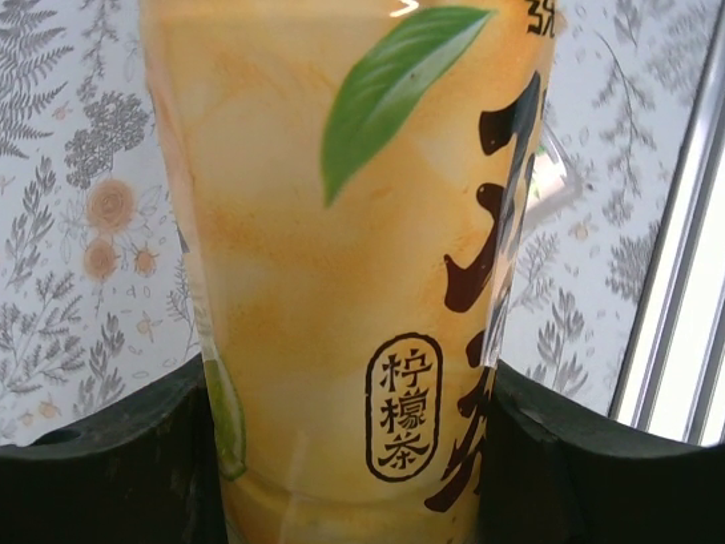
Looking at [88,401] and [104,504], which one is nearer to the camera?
[104,504]

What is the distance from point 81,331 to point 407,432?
38.0cm

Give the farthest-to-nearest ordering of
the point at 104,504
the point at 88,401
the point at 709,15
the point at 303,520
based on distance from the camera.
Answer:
the point at 88,401
the point at 709,15
the point at 303,520
the point at 104,504

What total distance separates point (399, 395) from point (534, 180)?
239 millimetres

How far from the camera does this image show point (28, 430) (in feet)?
1.27

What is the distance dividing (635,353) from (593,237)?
0.252 ft

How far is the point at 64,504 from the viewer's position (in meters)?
0.05

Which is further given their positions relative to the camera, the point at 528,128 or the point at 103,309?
the point at 103,309

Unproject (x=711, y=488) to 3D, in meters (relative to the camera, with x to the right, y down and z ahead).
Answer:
(0.030, 0.019, 0.046)

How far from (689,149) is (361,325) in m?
0.35

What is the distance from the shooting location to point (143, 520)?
6.9 cm

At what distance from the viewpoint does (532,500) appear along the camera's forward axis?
78mm

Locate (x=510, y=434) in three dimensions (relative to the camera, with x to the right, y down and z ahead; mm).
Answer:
(24, 27, 86)

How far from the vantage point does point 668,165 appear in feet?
1.10

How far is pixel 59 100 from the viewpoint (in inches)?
16.25

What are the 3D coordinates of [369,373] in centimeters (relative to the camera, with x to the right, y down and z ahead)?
(0.1, 1.4, 7.1)

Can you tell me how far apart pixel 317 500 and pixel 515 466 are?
3.2cm

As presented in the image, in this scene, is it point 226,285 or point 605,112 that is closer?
point 226,285

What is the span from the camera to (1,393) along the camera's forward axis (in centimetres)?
39.3

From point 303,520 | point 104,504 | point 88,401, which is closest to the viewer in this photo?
point 104,504

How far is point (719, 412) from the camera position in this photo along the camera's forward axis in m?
0.32

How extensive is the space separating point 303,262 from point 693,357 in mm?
338

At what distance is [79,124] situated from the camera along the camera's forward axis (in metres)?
0.41
